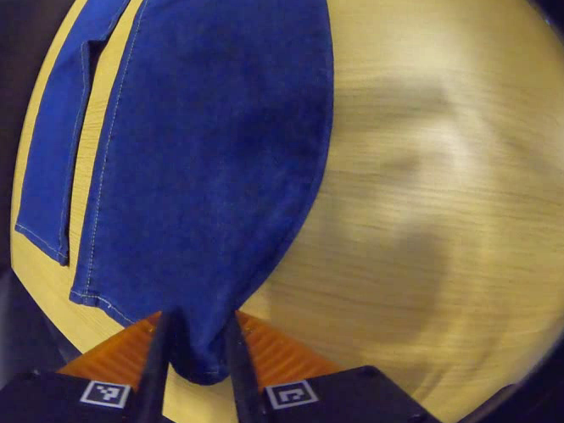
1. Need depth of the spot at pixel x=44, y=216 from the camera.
~22.9 centimetres
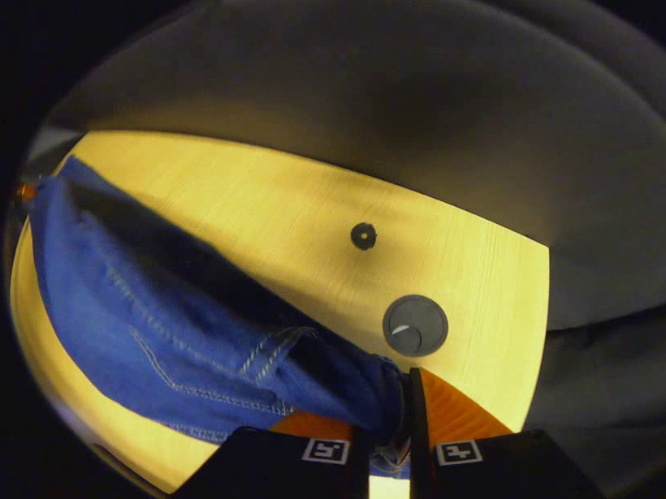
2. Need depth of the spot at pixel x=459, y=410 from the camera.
~7.9 centimetres
